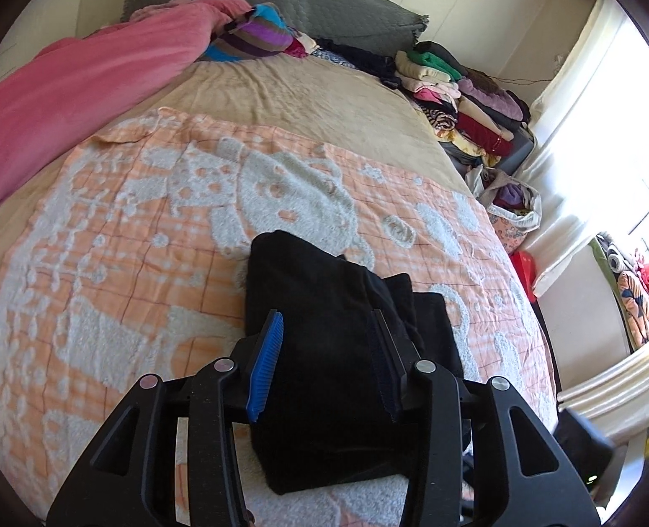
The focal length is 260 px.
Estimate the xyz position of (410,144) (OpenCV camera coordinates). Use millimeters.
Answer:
(278, -378, 731)

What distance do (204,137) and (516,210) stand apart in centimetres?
158.5

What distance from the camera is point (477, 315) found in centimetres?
38.0

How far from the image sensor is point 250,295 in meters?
0.241

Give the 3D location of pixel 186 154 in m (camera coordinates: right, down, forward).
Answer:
(-0.220, -0.172, 0.344)

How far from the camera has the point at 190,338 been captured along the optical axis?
0.215 metres

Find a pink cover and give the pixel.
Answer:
[73,93]

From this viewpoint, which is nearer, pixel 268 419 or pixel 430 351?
pixel 268 419

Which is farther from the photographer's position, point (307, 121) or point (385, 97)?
point (385, 97)

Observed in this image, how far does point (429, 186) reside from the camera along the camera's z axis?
1.907ft

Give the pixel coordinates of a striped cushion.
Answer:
(253,35)

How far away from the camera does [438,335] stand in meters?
0.287

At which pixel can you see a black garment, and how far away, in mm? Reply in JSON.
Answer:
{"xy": [324, 290], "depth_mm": 246}

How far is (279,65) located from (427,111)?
903 millimetres

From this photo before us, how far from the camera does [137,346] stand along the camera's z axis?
0.613 ft

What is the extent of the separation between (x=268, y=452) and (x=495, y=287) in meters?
0.509

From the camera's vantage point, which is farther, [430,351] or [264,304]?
[430,351]

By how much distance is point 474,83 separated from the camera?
3.800 feet

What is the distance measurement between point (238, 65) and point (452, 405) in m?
1.047

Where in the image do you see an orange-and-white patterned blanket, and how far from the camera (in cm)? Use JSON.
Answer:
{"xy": [135, 240], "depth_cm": 24.1}

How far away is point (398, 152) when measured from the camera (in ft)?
2.137
